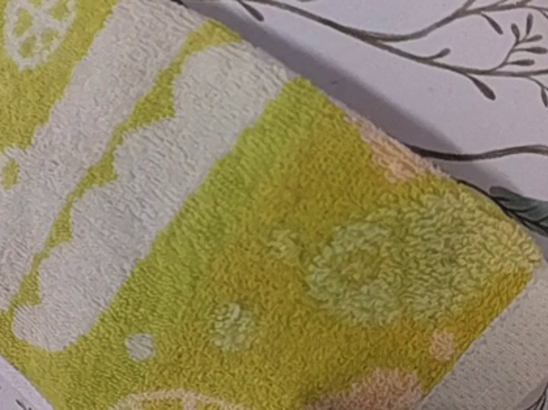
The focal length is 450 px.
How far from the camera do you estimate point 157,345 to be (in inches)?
4.15

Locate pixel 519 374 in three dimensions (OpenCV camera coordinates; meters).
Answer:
(0.058, 0.041, 0.090)

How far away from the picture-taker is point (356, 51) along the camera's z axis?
0.098 m

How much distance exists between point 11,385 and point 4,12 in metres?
0.119

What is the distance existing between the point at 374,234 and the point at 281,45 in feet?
0.161

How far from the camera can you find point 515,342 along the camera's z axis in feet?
0.292

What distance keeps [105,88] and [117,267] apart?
4.4 centimetres

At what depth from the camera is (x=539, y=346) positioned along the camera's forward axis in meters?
0.088

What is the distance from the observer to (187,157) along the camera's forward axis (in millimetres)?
101

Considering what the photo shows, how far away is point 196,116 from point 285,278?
4.2cm

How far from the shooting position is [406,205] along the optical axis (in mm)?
91

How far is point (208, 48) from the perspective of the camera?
98mm

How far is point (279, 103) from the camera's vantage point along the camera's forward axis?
9.5 cm

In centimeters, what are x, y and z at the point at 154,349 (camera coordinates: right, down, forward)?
(-3.0, 3.6, 10.6)

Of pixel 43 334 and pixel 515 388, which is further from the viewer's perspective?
pixel 43 334

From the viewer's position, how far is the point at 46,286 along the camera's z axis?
0.366ft

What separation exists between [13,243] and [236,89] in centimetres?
7.7

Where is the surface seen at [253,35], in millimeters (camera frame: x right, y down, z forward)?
(-6, -40, 102)

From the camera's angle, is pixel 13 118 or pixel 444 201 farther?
pixel 13 118
